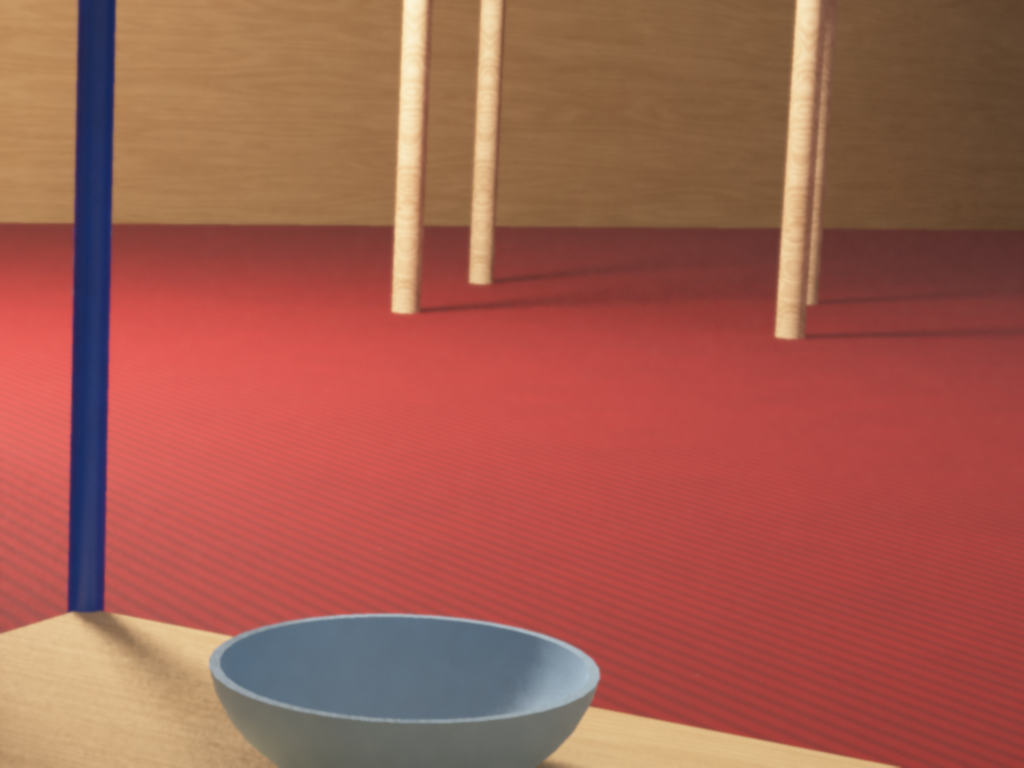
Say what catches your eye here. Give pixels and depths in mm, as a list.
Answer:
- bowl (402, 686): 608 mm

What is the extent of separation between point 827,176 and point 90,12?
11.001ft

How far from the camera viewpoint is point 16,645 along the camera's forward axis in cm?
68.1

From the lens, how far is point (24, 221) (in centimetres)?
302.7

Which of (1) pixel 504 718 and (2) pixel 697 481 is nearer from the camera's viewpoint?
(1) pixel 504 718

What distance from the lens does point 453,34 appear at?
11.198 ft

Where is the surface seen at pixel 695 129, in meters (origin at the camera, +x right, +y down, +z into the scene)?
(0.344, -0.477, 3.743)

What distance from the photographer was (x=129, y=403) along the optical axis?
1320 mm

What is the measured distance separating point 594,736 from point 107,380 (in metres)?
0.231

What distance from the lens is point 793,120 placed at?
188.7cm

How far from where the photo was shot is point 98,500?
724mm

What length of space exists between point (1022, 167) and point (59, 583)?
12.158 feet

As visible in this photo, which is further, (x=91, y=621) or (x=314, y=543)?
(x=314, y=543)

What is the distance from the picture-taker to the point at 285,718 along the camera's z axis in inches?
20.41

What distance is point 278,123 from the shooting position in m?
3.248

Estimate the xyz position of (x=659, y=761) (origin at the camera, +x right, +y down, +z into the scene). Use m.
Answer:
(0.044, 0.112, 0.591)

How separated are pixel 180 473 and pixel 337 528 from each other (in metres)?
0.156

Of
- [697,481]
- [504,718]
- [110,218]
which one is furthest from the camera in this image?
[697,481]
